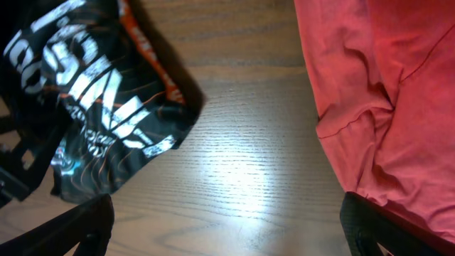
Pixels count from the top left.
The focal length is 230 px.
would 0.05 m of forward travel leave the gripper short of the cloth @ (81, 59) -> Yes
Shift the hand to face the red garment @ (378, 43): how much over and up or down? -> Right by 0.122 m, up by 0.056 m
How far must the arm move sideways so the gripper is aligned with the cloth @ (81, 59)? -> Left by 0.128 m
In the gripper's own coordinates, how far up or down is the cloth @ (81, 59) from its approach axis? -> Up by 0.042 m
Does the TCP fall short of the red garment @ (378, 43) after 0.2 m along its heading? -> No
